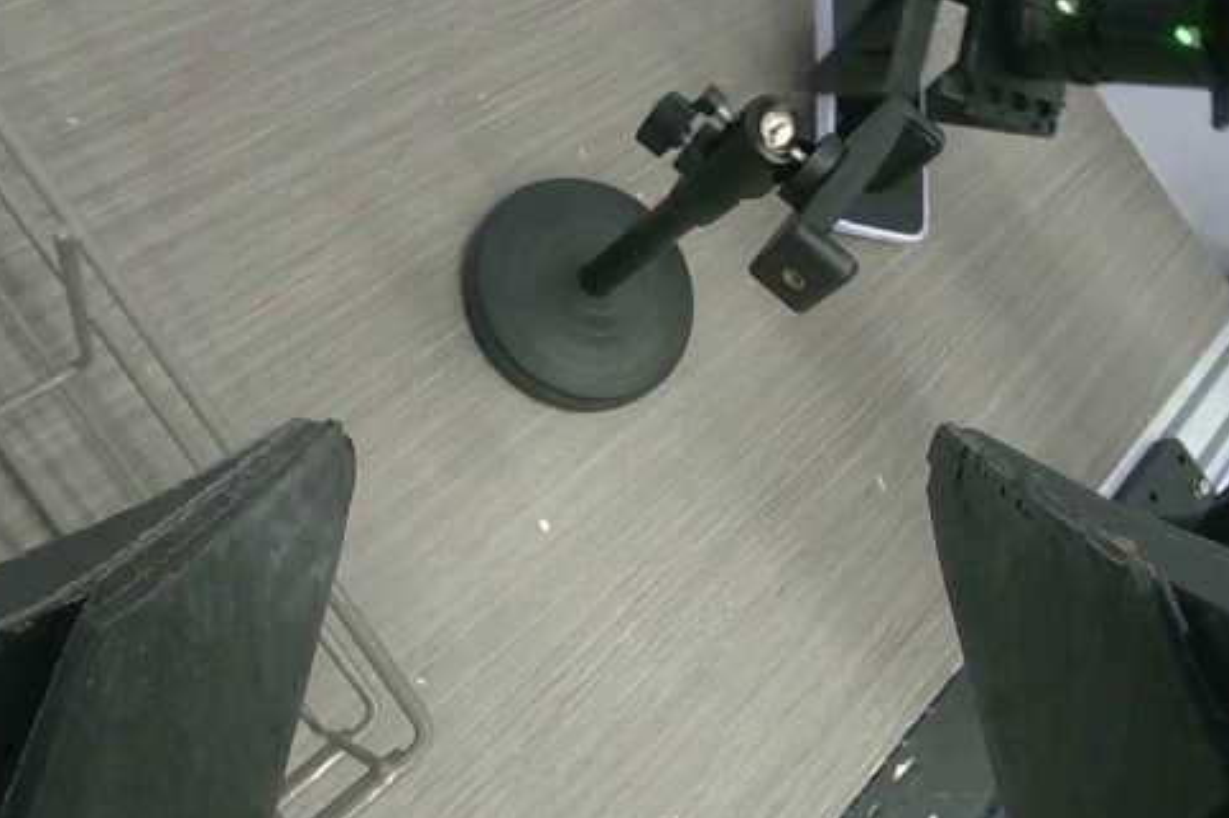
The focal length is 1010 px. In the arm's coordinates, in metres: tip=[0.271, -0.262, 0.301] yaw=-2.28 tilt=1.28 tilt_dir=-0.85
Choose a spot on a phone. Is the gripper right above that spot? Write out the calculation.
Phone: pixel (893, 215)
Spot straight below the gripper: (335, 611)
Error right in the picture ≈ 0.276 m
Error up in the picture ≈ 0.222 m
Picture right, in the arm's axes = (cos(yaw), sin(yaw)) = (cos(-2.28), sin(-2.28)) = (-0.651, -0.759)
Picture up, in the arm's axes = (-sin(yaw), cos(yaw)) = (0.759, -0.651)
Move = error right × picture right + error up × picture up = 0.276 × (-0.651, -0.759) + 0.222 × (0.759, -0.651) = (-0.011, -0.354) m
New position = tip + move = (0.271, -0.262) + (-0.011, -0.354) = (0.260, -0.616) m
Distance to move = √((-0.011)² + (-0.354)²) = 0.354 m
Lined up (within 0.02 m)? 0.354 ≥ 0.02, so no
